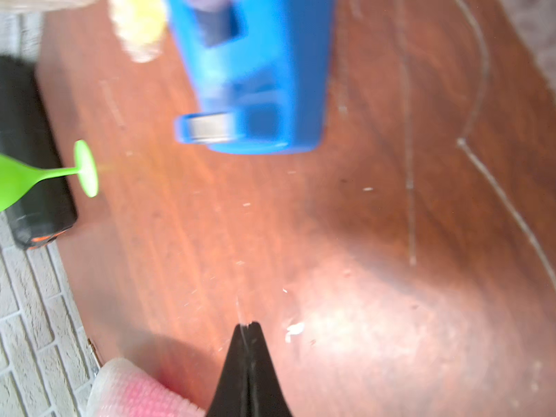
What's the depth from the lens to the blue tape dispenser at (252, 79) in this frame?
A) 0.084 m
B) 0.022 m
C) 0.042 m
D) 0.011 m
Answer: A)
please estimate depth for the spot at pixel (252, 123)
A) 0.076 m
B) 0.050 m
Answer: A)
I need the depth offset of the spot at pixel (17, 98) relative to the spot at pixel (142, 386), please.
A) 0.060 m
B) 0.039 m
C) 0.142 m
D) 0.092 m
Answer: A)
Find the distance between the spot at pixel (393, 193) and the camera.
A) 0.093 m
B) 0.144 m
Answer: A)
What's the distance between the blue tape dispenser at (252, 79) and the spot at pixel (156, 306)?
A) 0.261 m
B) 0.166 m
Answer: A)
